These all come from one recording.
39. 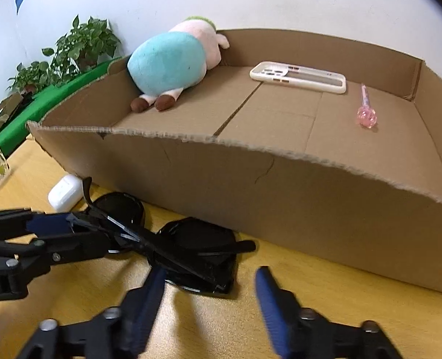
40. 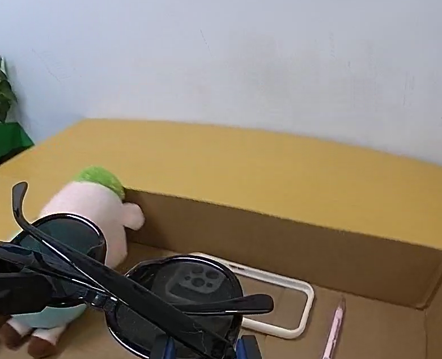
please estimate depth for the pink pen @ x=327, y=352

271 millimetres

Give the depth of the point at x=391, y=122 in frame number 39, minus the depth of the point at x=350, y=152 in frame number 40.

-527 millimetres

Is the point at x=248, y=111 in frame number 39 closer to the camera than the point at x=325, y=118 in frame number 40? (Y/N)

Y

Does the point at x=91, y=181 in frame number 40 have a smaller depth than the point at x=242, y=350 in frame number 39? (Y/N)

N

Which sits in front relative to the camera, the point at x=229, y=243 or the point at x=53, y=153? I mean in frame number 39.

The point at x=229, y=243

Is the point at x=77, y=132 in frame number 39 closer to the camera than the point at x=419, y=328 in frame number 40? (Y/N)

Y

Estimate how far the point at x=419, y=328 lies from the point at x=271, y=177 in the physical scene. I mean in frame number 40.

371 millimetres

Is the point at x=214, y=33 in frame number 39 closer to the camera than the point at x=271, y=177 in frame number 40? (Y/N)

Y

